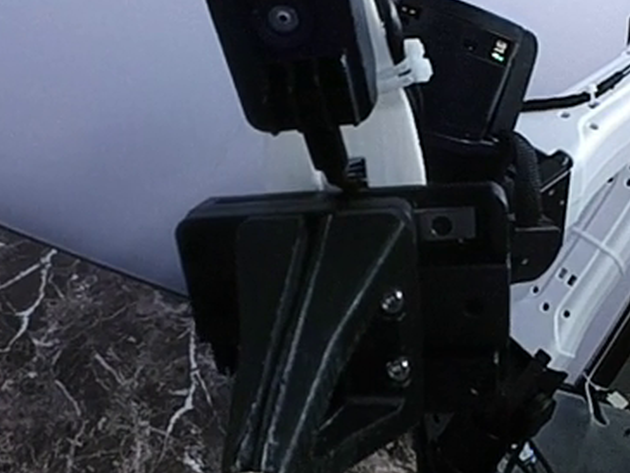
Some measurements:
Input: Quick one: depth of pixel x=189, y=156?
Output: I'd say 64.0 centimeters.
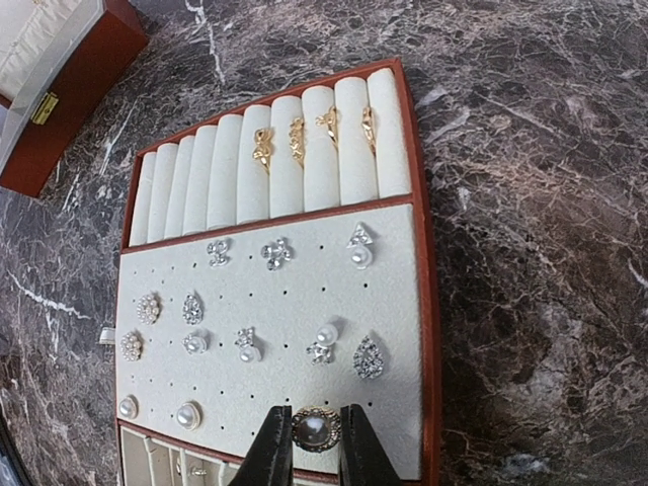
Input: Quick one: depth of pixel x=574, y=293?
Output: I'd say 9.6 centimeters.
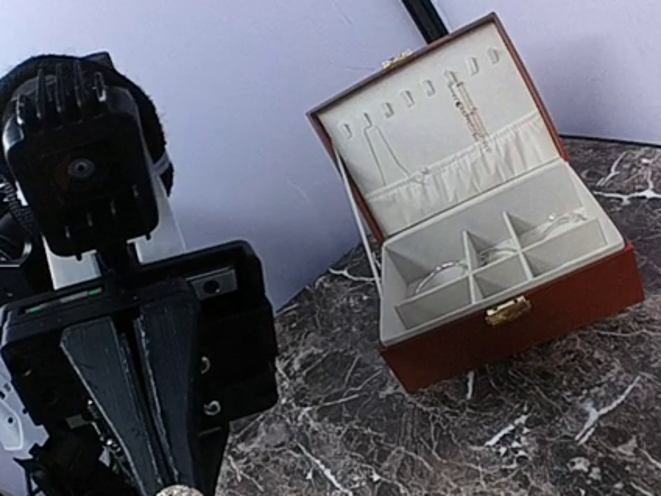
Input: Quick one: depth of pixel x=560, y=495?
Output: I'd say 30.9 centimeters.
